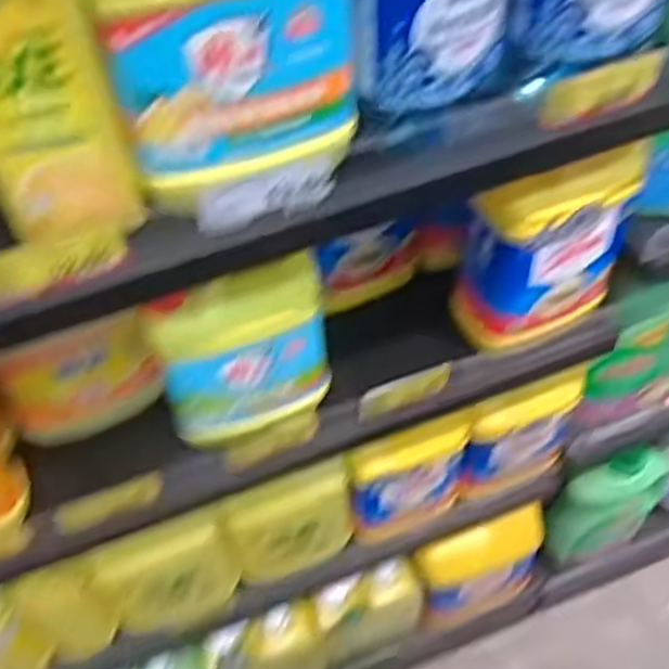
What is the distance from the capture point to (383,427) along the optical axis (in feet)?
2.714

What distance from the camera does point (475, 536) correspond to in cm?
119.8

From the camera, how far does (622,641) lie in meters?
1.430

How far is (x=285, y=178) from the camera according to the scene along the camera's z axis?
0.548 metres

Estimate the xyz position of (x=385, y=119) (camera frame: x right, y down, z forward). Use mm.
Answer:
(35, -147, 574)

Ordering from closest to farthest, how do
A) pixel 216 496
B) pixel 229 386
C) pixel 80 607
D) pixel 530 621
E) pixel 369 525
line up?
pixel 229 386
pixel 216 496
pixel 80 607
pixel 369 525
pixel 530 621

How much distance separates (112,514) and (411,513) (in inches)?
17.14

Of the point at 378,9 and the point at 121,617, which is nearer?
the point at 378,9

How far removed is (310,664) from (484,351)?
644 millimetres

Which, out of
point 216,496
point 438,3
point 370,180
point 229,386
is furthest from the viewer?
point 216,496

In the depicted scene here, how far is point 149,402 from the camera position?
0.805 metres

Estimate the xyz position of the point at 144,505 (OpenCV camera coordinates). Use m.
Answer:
(-0.184, 0.167, 0.777)

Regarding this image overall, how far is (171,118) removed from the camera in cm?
50.1

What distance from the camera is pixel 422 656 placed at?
54.06 inches

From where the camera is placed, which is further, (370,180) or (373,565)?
(373,565)

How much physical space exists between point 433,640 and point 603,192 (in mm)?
883

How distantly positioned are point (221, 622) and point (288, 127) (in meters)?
0.773

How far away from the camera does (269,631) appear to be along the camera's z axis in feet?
3.720

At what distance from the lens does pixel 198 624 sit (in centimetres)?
106.0

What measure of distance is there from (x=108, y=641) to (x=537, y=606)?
0.786 meters

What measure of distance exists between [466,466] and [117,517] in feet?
1.516

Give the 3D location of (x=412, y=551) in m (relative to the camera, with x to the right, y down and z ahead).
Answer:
(0.114, 0.318, 1.164)

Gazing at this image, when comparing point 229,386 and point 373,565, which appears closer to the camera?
point 229,386
